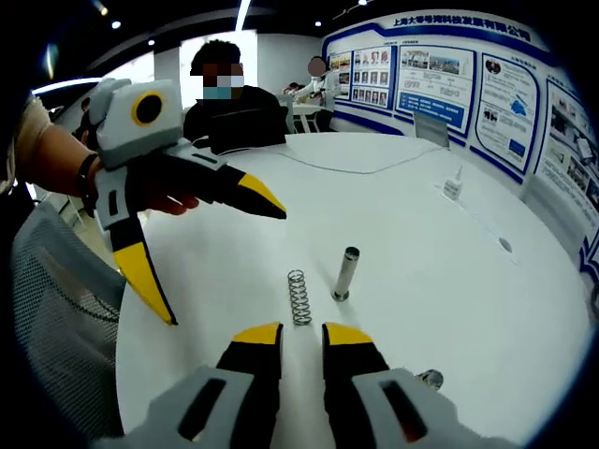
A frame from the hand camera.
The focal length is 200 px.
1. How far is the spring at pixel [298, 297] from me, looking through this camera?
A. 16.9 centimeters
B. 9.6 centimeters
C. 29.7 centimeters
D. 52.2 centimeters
A
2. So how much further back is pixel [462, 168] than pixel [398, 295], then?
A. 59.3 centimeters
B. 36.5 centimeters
B
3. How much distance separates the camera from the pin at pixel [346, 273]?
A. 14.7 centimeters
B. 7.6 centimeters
A
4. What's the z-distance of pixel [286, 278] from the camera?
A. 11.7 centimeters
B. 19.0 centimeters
B
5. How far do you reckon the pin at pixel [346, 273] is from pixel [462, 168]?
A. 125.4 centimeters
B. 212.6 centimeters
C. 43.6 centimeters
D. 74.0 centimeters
D
